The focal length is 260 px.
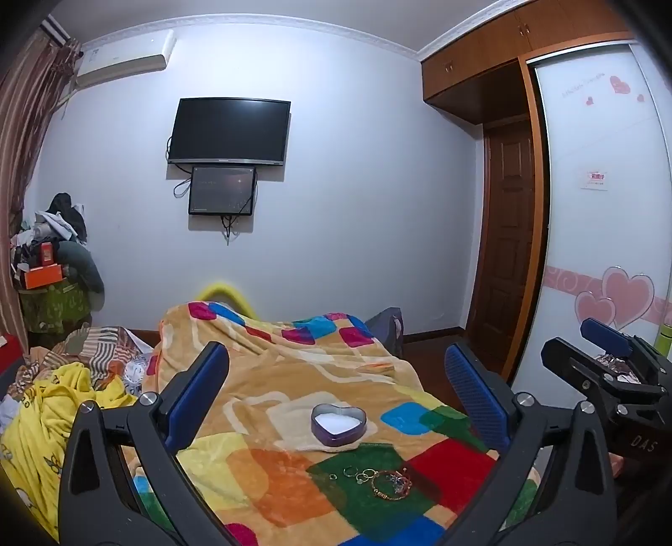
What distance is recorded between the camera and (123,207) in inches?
47.20

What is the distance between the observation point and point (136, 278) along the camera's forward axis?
1.312 m

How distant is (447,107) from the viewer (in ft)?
5.655

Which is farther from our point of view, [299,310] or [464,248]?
[464,248]

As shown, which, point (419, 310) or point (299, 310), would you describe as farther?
point (419, 310)

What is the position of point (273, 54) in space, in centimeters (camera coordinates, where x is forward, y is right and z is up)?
(129.4, -44.2, 151.7)

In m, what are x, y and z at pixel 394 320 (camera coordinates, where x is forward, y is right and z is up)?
(1.693, 0.391, -0.336)

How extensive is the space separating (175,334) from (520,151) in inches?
96.99

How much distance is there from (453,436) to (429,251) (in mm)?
1775

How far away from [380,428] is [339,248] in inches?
54.81

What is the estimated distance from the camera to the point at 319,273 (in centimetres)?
172.5

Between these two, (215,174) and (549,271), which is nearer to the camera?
(549,271)

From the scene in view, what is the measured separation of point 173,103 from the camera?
116.4cm

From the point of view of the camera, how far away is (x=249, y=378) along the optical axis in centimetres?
52.4

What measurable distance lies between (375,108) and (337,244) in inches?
41.86

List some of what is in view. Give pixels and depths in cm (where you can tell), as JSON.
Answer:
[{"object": "patchwork blanket", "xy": [286, 378], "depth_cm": 53.6}, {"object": "gold bracelet", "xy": [392, 484]}, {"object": "purple heart-shaped tin", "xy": [338, 425], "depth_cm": 40.9}, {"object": "wall-mounted TV", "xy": [229, 131], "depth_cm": 128.4}, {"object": "yellow garment", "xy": [55, 420]}]

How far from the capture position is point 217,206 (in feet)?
4.454

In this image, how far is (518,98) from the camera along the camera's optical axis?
1184 mm
